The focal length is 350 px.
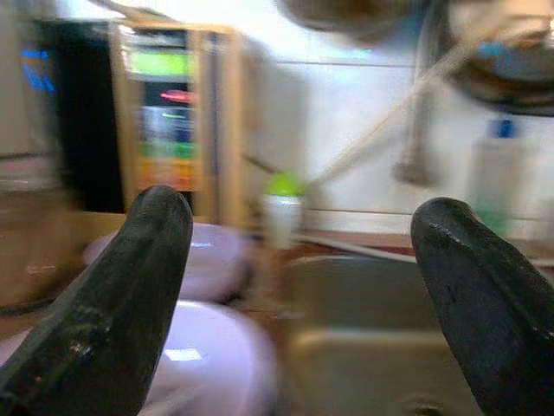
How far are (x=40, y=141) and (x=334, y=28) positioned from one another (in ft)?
1.337

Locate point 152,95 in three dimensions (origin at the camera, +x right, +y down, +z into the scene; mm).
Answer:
(-144, -128, 398)

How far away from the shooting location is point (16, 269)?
0.321m

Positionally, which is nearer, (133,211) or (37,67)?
(133,211)

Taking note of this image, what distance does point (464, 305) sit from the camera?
76 millimetres

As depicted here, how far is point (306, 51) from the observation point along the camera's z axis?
53.4 cm

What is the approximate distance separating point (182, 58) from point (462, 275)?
38.8 cm

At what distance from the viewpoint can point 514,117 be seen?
0.545 m

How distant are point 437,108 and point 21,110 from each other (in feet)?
1.779

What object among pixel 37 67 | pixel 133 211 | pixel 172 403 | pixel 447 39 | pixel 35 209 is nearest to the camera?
pixel 133 211

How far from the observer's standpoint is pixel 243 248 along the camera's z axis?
354mm

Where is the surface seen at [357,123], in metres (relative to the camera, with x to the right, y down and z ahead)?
(0.126, -0.134, 0.555)

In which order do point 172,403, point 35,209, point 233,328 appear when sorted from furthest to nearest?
point 35,209 → point 233,328 → point 172,403

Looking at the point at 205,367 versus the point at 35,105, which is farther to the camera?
the point at 35,105

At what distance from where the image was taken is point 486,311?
69mm

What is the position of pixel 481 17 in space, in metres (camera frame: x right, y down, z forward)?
(0.215, -0.201, 0.367)

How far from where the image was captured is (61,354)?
2.05 inches

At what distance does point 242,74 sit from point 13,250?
0.307 metres

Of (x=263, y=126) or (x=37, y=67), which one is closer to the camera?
(x=37, y=67)

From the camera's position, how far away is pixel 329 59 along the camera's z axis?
535 mm

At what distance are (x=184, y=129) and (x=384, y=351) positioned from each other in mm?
424

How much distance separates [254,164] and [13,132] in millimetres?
321

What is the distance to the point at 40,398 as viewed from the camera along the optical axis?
0.047 m
